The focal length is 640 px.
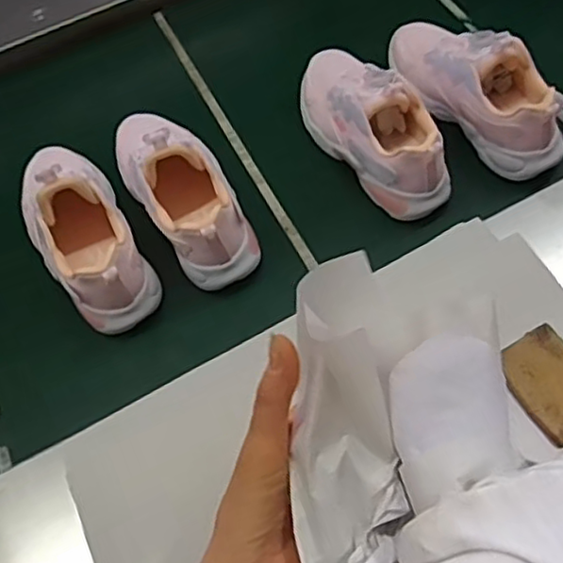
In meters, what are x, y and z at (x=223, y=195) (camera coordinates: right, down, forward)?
(-0.051, -0.078, 0.579)

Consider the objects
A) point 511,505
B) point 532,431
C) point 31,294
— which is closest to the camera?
point 511,505

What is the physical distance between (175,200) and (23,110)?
0.274m

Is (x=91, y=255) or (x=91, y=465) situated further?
(x=91, y=255)

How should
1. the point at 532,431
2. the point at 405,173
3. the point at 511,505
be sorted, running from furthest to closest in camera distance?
the point at 405,173 > the point at 532,431 > the point at 511,505

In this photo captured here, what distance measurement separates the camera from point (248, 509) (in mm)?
297

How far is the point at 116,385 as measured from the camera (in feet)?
1.985

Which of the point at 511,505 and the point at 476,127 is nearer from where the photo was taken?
the point at 511,505

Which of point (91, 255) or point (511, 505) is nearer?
point (511, 505)

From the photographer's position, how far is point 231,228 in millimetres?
573

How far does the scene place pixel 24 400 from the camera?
1.962 ft

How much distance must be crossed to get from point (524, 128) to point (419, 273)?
19.0 cm

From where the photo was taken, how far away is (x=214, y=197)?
0.596m

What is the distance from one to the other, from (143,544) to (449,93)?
1.577ft

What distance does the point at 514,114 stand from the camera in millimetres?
570

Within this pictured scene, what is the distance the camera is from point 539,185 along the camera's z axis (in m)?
0.621

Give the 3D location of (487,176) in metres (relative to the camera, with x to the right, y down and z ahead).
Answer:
(0.209, -0.107, 0.637)

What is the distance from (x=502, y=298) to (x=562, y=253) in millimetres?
125

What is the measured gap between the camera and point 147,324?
0.621 meters

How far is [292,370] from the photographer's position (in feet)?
0.949

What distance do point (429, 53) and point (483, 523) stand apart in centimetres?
53.3

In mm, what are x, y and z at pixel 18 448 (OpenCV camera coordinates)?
(-225, 143, 575)

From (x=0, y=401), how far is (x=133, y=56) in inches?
16.57
